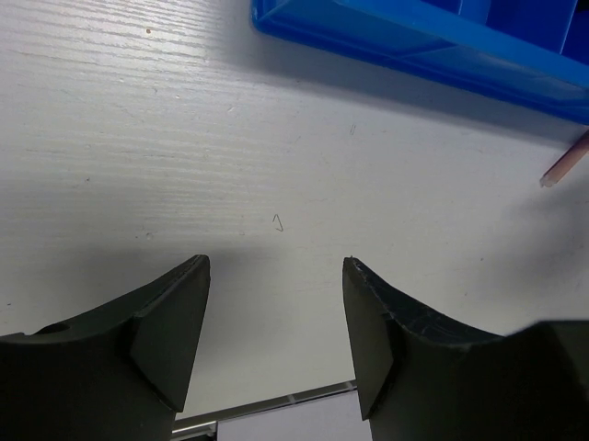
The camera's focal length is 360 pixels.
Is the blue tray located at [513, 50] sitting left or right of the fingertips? right
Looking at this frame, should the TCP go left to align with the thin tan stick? nope
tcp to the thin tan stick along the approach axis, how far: 7.0 inches
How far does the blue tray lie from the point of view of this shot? 6.4 inches
